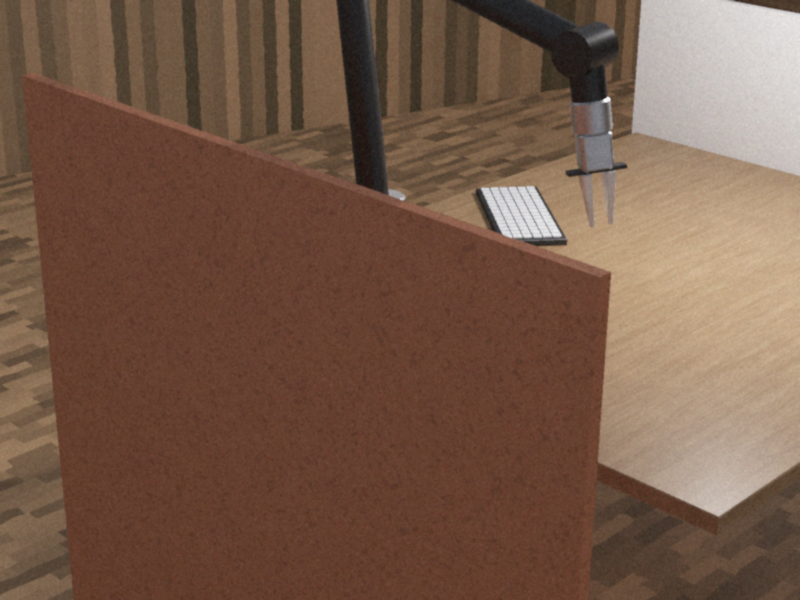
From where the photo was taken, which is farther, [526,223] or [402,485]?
[526,223]

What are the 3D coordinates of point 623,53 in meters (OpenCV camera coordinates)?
(0.952, -1.050, 6.315)

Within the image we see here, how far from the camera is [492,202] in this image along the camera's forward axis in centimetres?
300.2

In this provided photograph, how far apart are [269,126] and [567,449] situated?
4070 millimetres

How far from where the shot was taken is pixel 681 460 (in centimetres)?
209.0

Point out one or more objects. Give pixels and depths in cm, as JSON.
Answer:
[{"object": "keyboard", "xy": [521, 215], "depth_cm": 294.3}]

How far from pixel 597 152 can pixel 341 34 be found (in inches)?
18.68

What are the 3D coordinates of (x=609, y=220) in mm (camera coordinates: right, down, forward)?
(302, -115, 2139)

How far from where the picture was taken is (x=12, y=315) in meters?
4.090

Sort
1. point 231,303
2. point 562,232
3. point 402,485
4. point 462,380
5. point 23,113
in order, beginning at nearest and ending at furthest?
point 462,380, point 402,485, point 231,303, point 562,232, point 23,113

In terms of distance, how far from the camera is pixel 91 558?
2573 millimetres

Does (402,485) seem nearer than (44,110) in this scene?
Yes

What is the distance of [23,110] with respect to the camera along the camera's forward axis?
5104mm

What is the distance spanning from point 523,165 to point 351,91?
3.021 meters

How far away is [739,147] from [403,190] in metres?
1.894

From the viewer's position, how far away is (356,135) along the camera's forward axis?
92.55 inches

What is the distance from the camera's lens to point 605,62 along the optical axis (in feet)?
6.776

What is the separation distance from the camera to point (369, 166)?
2.362 metres
